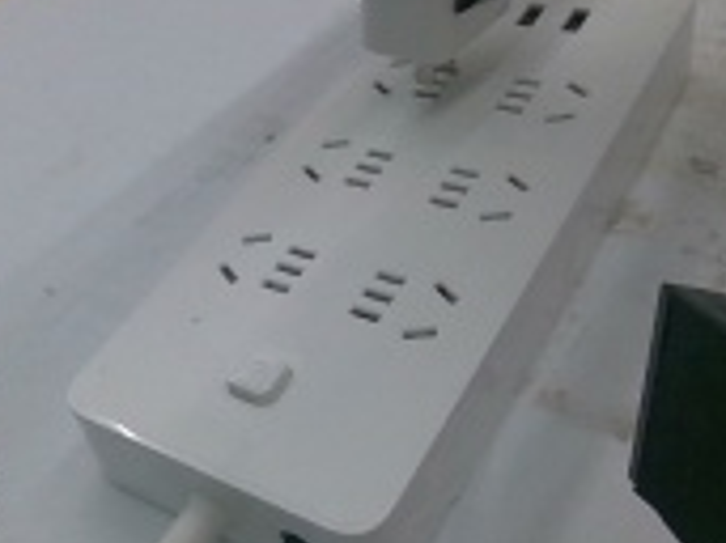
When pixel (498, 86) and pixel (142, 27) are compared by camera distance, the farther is pixel (142, 27).
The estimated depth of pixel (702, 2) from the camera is 37.8 centimetres.
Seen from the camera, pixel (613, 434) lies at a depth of 23.1 centimetres.
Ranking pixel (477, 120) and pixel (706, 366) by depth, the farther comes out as pixel (477, 120).
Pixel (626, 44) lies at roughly 30.4 centimetres from the camera.
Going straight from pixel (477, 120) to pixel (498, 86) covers 1.8 centimetres.
